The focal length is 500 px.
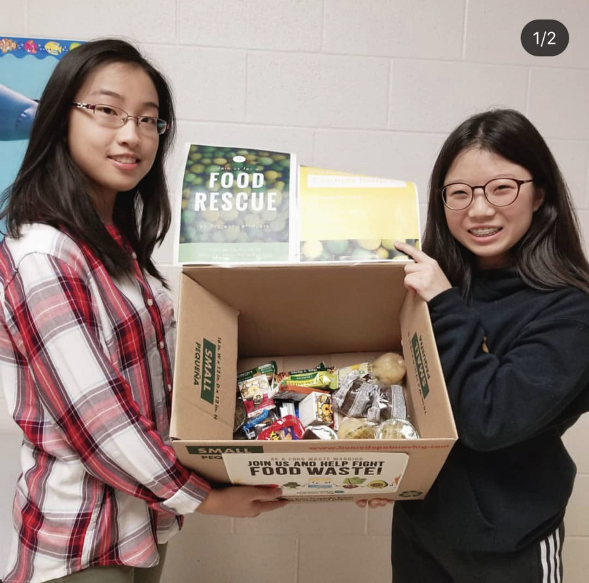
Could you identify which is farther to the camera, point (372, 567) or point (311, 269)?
point (372, 567)

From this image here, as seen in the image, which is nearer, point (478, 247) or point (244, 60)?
point (478, 247)

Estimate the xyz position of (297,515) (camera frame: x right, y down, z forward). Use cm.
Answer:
(1, 70, 157)

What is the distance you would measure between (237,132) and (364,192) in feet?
2.25

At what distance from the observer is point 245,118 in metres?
1.43

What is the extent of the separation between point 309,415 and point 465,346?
348 mm

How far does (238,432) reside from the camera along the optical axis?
0.98 m

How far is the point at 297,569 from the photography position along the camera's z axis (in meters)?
1.59

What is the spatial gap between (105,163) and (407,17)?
40.4 inches

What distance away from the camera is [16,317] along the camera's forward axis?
2.29 feet

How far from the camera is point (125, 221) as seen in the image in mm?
1021

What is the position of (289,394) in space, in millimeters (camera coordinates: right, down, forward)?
(-10, 206, 1009)

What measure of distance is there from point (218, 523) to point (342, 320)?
889 mm

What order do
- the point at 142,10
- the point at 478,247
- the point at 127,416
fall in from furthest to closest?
1. the point at 142,10
2. the point at 478,247
3. the point at 127,416

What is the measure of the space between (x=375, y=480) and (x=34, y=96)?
1358mm

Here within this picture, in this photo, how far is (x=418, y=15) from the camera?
1.41 m

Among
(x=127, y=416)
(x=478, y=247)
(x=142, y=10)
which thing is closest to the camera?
(x=127, y=416)

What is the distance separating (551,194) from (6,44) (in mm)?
1428

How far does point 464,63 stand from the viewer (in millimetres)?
1441

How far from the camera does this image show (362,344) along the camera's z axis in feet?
3.73

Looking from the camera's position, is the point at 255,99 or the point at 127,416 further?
the point at 255,99

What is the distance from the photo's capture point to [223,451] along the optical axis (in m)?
0.67

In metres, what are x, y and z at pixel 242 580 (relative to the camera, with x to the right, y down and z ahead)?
(-0.16, 0.91, 1.59)
